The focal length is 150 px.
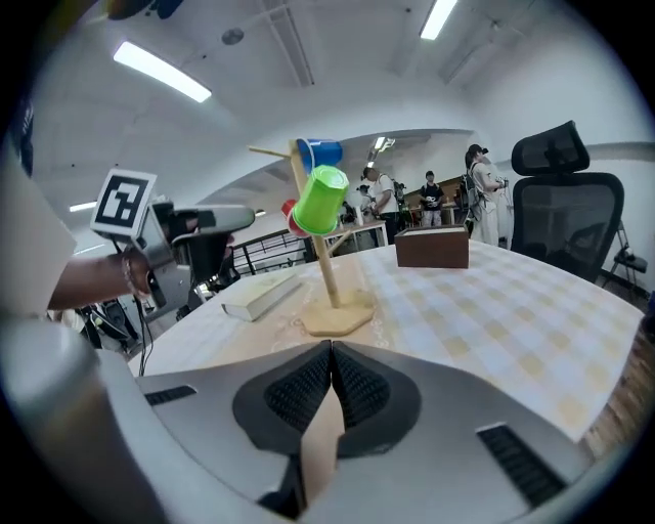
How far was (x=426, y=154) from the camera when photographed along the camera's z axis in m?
3.43

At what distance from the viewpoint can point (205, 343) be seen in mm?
299

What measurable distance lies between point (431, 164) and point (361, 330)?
5.10 meters

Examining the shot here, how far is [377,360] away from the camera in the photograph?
71mm

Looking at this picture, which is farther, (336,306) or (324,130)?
(324,130)

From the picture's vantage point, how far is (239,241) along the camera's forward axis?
492.3cm

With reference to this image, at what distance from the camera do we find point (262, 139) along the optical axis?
2.25m

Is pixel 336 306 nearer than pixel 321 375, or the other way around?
pixel 321 375

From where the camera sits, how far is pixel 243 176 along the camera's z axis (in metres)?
2.51

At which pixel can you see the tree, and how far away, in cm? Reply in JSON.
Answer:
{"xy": [330, 271], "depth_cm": 29.5}

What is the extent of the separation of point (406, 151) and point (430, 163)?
975 mm

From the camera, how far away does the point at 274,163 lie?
2450 mm

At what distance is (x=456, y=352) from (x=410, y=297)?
6.08 inches

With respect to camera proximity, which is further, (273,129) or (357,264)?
(273,129)

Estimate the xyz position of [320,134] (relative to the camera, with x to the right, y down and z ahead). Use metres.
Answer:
(-0.171, -2.239, 2.182)

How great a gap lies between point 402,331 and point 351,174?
5.59 meters

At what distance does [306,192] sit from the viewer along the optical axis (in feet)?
0.63

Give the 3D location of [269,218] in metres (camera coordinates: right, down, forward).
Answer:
(-1.974, -1.515, 4.694)
